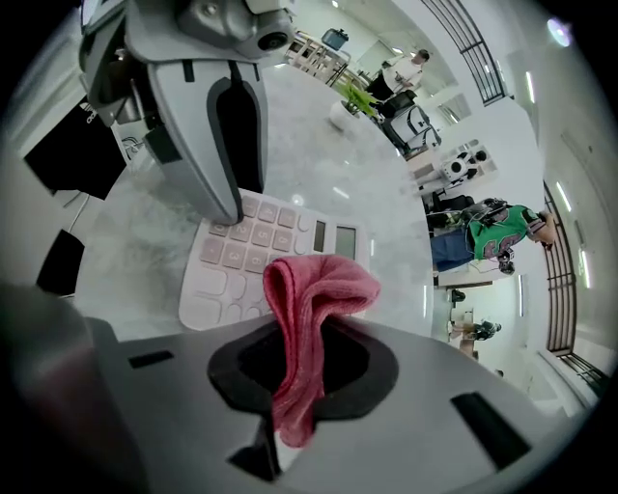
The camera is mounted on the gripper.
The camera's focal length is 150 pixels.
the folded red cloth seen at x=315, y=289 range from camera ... 83 mm.
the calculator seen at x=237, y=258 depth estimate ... 103 mm.
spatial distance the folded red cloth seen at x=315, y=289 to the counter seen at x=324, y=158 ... 199 mm.
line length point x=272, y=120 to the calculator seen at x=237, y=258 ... 198 mm.
